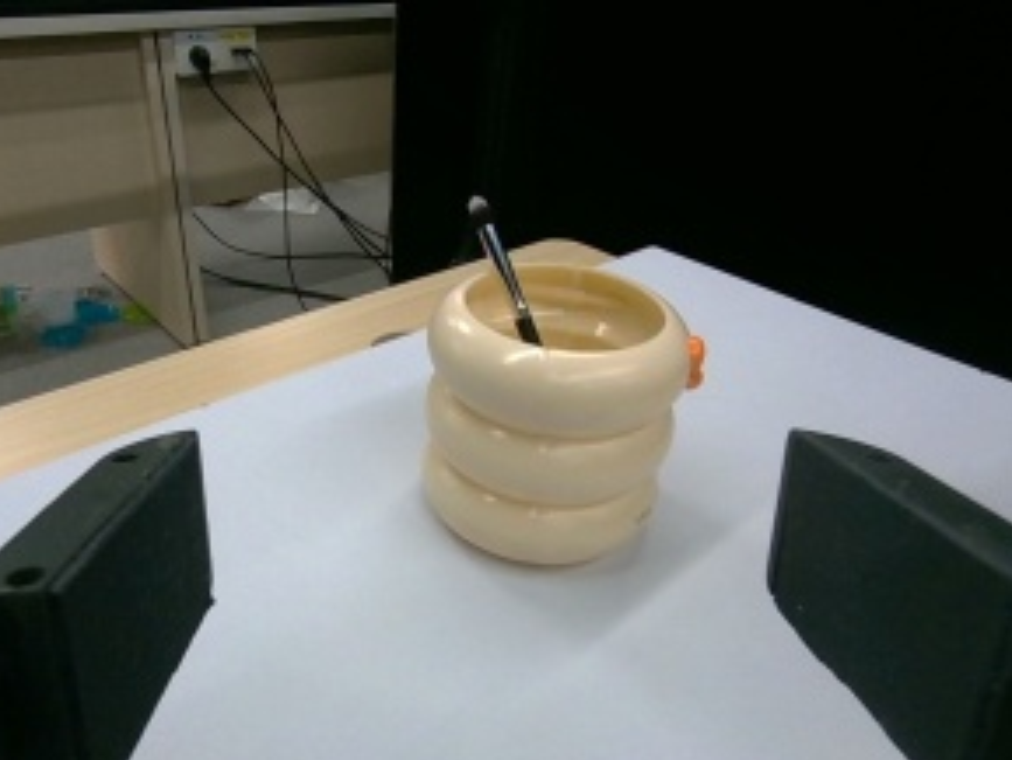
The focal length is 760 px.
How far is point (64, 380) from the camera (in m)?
1.66
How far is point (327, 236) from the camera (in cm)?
238.6
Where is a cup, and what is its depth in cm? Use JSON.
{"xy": [551, 411], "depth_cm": 26.2}
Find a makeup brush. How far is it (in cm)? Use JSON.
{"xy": [520, 306], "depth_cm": 31.5}
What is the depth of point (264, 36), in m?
1.55
